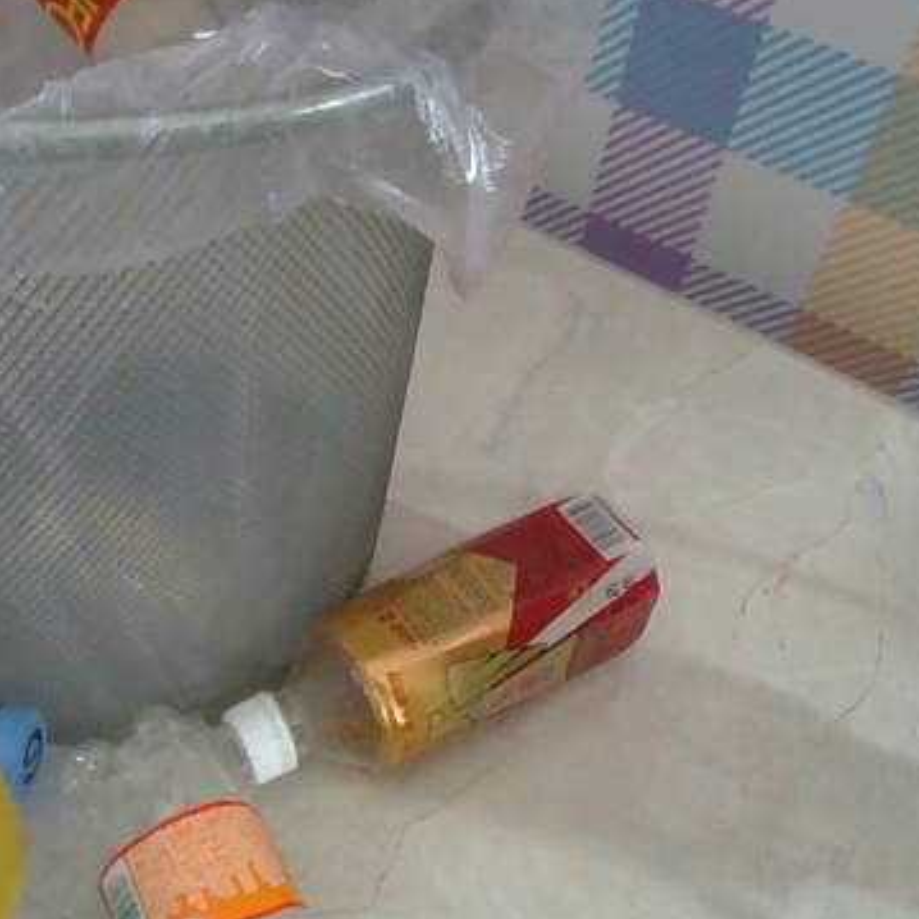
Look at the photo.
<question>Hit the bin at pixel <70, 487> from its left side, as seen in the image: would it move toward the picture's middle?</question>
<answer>yes</answer>
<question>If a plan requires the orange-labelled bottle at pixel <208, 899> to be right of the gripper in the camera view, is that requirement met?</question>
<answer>no</answer>
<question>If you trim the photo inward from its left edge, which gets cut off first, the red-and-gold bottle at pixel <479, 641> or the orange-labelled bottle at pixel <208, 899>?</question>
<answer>the orange-labelled bottle</answer>
